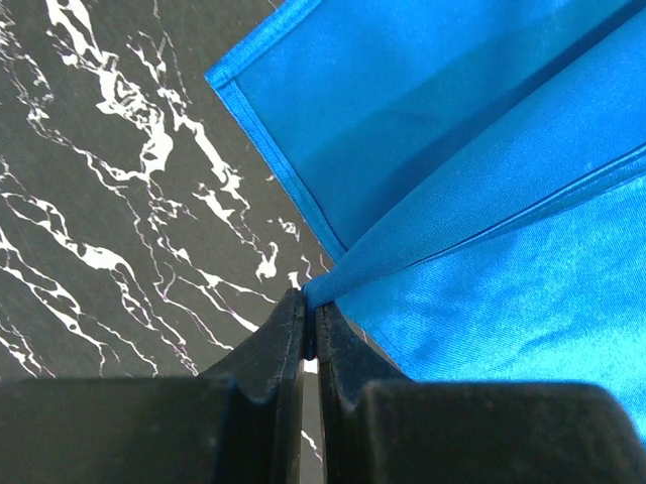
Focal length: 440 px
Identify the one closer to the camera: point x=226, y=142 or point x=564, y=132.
point x=564, y=132
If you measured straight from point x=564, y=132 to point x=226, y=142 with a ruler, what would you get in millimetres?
137
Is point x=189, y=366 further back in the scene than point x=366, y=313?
Yes.
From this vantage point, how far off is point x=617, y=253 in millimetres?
173
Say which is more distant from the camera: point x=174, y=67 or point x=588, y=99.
point x=174, y=67
